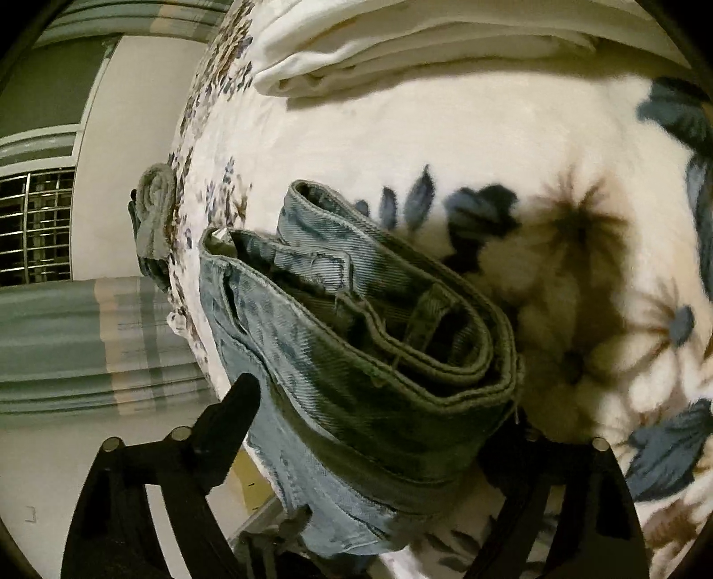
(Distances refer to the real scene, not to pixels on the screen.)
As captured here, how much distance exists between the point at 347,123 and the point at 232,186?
188 millimetres

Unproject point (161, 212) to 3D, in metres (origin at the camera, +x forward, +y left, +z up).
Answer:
(0.619, 0.547, 0.255)

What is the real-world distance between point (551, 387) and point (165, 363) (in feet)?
5.346

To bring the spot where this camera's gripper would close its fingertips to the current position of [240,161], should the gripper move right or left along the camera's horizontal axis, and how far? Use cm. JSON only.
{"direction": "left", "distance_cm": 12.5}

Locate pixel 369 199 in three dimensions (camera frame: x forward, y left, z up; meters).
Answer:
(0.134, -0.008, 0.052)

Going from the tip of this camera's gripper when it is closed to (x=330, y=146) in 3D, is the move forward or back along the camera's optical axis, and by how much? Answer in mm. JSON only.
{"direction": "forward", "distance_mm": 25}

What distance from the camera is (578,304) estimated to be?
0.069 metres

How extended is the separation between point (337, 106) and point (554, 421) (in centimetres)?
20.6

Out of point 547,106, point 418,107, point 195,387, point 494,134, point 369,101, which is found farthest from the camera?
point 195,387

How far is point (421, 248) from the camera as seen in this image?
114 millimetres

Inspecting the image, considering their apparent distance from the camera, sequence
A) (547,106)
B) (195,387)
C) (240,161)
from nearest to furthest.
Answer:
(547,106) → (240,161) → (195,387)

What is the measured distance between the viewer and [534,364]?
8.2cm

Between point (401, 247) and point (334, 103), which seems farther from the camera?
point (334, 103)

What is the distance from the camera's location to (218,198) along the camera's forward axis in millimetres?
312

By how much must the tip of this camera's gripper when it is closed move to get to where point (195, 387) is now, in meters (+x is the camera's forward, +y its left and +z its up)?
(1.270, 0.947, -0.480)

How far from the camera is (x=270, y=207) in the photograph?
0.210m

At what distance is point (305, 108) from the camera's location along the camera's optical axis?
17.2cm

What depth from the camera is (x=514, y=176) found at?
3.14 inches

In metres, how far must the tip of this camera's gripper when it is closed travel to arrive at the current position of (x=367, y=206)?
0.085

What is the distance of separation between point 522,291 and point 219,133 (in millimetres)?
433

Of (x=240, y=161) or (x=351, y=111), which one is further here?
(x=240, y=161)

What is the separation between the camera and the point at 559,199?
6.9 centimetres

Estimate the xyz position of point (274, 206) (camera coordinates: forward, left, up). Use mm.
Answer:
(206, 63, 77)

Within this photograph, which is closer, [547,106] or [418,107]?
[547,106]

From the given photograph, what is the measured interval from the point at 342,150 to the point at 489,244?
4.13 inches

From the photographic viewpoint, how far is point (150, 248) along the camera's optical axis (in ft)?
2.097
